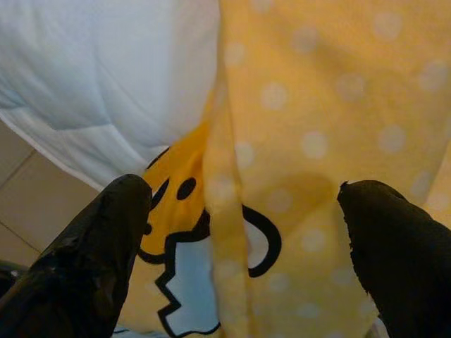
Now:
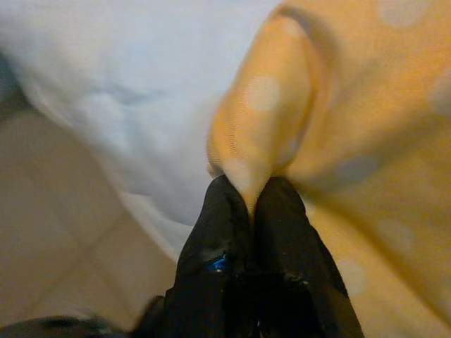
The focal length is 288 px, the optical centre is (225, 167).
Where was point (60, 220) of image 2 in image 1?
out of view
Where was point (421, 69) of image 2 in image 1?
out of view
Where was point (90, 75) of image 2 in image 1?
out of view
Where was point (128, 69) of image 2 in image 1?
out of view
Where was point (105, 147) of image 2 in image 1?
out of view
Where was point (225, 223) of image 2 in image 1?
on the gripper
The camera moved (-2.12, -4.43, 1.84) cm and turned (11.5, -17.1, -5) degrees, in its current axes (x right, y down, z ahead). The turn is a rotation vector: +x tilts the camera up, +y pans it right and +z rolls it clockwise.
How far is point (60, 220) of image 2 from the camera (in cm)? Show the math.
Match in image 1: out of view, so can't triangulate
Depth by eye: about 93.2 cm
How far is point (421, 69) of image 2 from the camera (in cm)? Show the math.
Match in image 1: out of view, so can't triangulate
Depth by eye: about 6.7 cm
